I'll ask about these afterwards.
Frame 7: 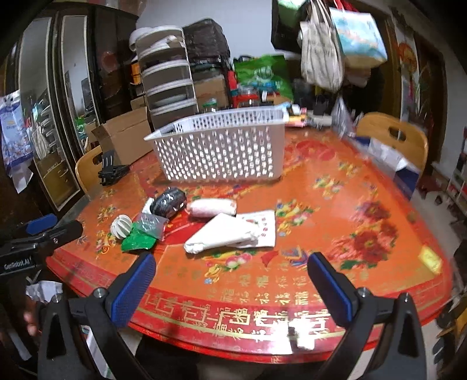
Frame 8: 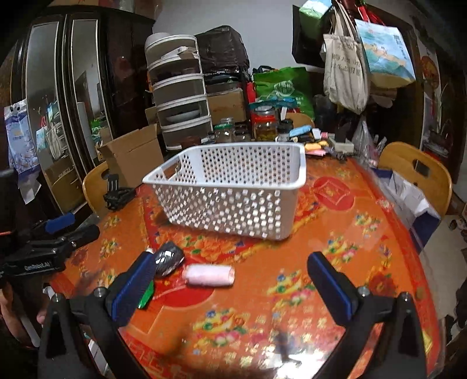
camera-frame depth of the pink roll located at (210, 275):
24.2cm
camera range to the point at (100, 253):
33.3cm
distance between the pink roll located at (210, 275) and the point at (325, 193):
33.3cm
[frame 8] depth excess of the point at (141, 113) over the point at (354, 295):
97.5cm
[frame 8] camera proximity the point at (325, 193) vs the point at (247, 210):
The point at (247, 210)
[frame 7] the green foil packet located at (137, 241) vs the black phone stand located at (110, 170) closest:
The green foil packet
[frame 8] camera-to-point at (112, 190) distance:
48.1cm
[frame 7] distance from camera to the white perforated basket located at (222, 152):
31.9cm
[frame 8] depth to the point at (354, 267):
22.7cm
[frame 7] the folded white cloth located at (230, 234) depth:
22.6cm
